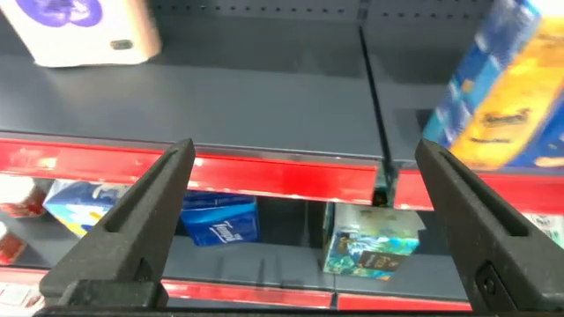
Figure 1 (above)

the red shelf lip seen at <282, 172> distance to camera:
28.0 cm.
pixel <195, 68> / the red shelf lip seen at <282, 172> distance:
19.8 cm.
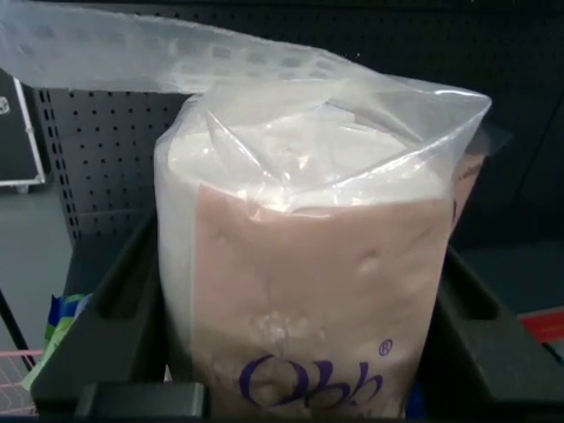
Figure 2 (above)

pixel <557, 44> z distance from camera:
71.0 cm.
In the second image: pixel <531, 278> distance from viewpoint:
62.7 cm.
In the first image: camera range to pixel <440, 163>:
11.0 cm.
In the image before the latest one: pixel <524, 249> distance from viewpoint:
7.4 cm.
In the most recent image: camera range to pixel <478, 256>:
66.2 cm.
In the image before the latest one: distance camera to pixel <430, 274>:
61.3 cm.
